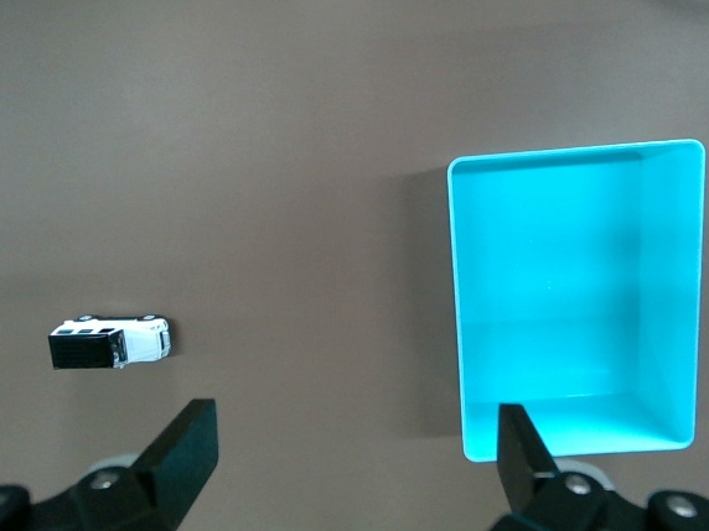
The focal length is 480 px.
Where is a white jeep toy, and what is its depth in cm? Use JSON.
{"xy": [88, 341], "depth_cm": 54.9}
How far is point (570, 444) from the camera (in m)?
0.52
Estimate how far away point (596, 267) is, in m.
0.57
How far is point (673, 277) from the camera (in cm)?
51.3
